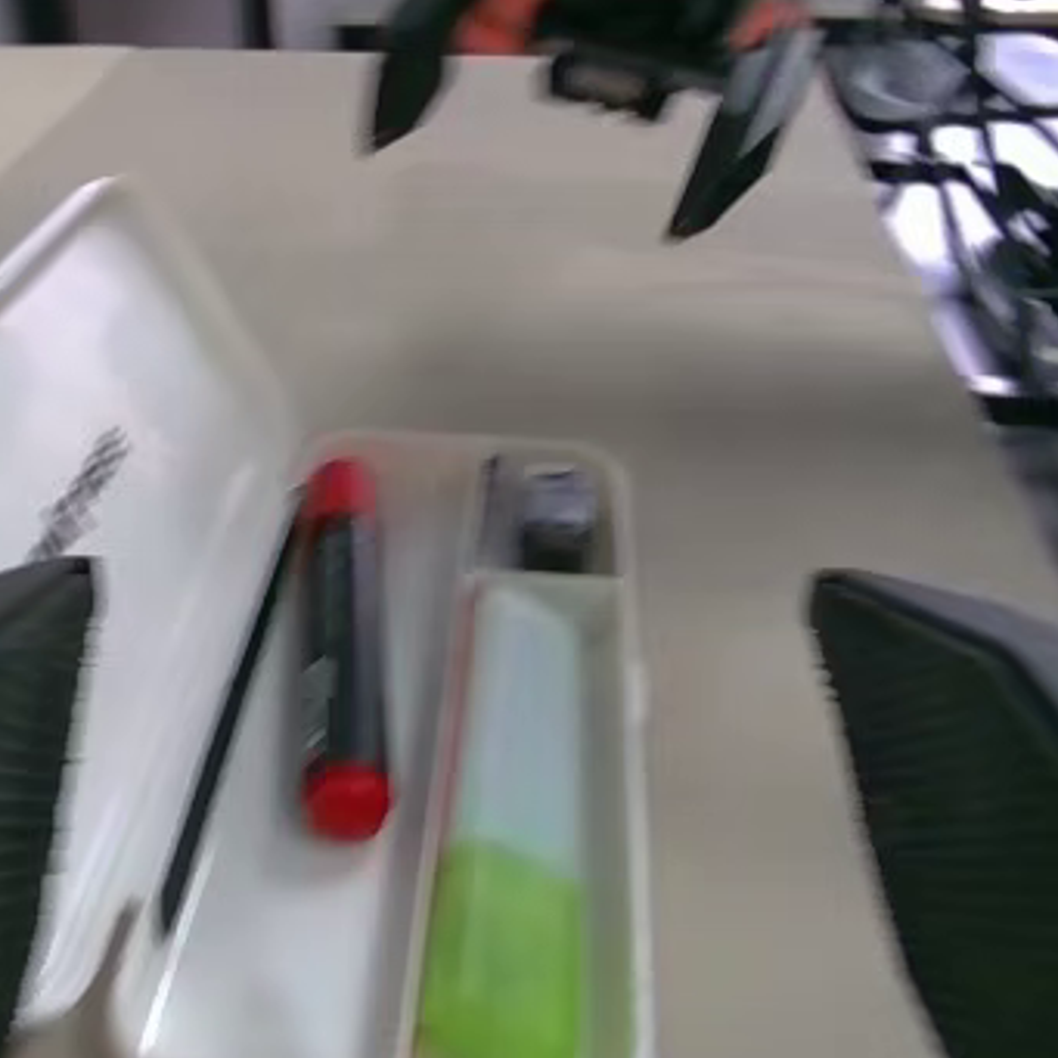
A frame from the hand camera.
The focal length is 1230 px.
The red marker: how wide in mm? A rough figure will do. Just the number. 17
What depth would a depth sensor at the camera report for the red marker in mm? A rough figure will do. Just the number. 234
